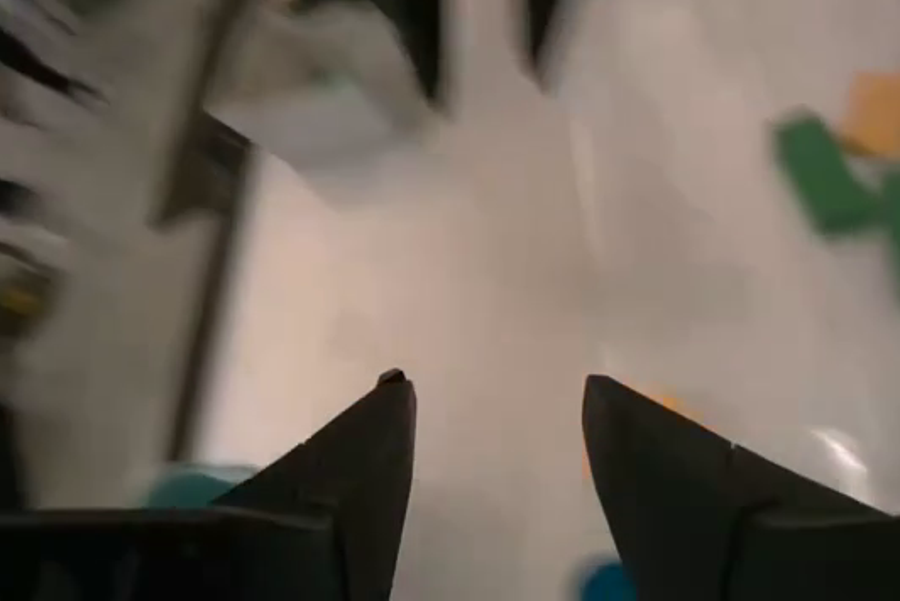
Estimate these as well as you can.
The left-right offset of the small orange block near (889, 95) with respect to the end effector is 23.6 centimetres right.
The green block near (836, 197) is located 27.9 centimetres from the end effector's fingertips.
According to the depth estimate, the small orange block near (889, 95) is 30.6 centimetres from the camera.
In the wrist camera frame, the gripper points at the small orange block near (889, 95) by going up.
